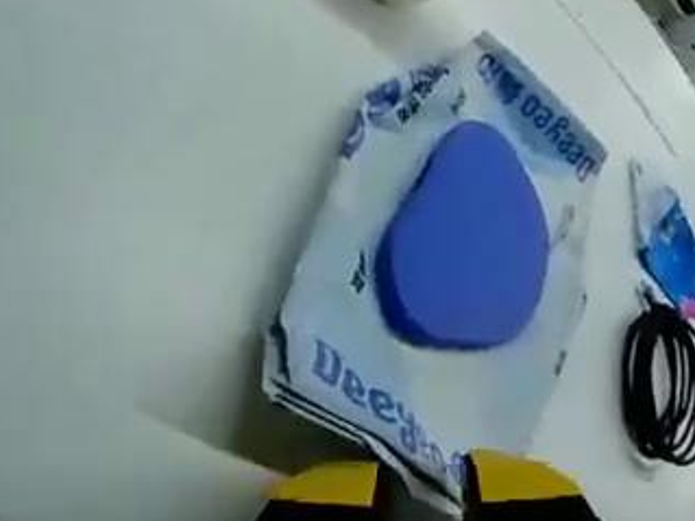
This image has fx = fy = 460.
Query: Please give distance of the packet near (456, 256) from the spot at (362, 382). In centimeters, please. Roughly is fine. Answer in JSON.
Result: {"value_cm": 7}
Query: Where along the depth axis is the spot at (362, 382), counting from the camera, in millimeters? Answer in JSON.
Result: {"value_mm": 118}
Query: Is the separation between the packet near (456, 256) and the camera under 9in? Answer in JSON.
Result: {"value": true}
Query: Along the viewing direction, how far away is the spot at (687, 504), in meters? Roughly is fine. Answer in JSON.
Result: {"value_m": 0.24}
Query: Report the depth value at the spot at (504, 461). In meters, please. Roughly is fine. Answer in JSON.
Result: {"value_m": 0.09}
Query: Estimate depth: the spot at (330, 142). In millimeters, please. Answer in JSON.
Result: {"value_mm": 164}
